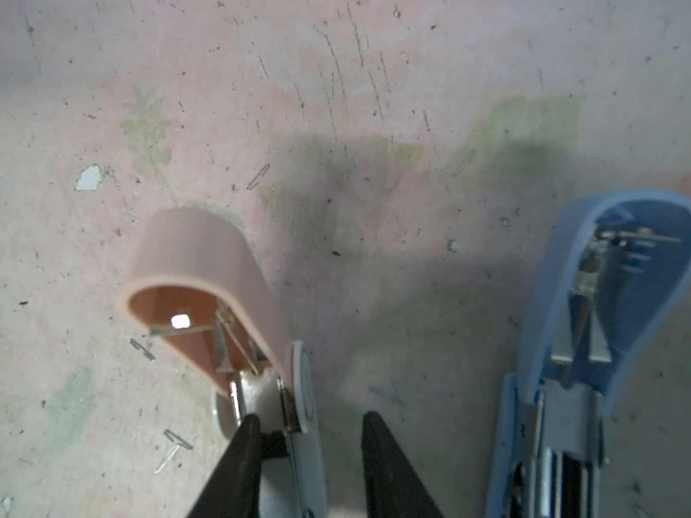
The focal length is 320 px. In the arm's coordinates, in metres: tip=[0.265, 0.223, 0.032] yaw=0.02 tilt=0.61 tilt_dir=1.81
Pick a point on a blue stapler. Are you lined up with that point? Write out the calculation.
Blue stapler: pixel (541, 481)
Going straight down, the gripper lands at: (304, 430)
Gap right in the picture ≈ 0.068 m
Gap up in the picture ≈ -0.012 m
Picture right, in the arm's axes = (cos(yaw), sin(yaw)) = (cos(0.02), sin(0.02)) = (1.000, 0.020)
Picture up, in the arm's axes = (-sin(yaw), cos(yaw)) = (-0.020, 1.000)
Move = gap right × picture right + gap up × picture up = 0.068 × (1.000, 0.020) + (-0.012) × (-0.020, 1.000) = (0.068, -0.011) m
New position = tip + move = (0.265, 0.223) + (0.068, -0.011) = (0.333, 0.212) m
Distance to move = √(0.068² + (-0.011)²) = 0.069 m
Lined up (within 0.02 m)? 0.069 ≥ 0.02, so no
